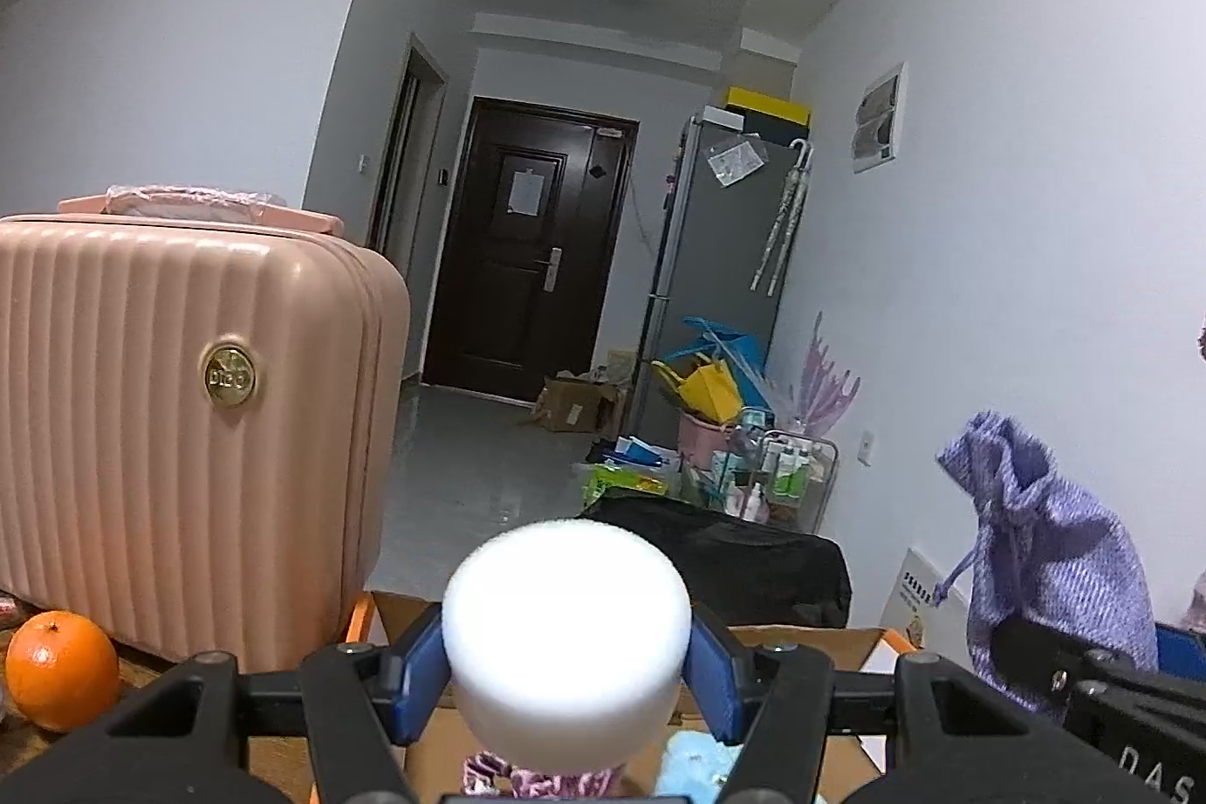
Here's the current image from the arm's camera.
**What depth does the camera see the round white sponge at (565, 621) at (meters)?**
0.129 meters

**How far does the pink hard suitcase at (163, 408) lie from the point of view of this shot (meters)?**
0.253 meters

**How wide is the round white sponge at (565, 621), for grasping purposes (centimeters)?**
4.9 centimeters

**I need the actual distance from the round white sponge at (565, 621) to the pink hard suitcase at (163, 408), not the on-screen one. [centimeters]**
22.8 centimeters

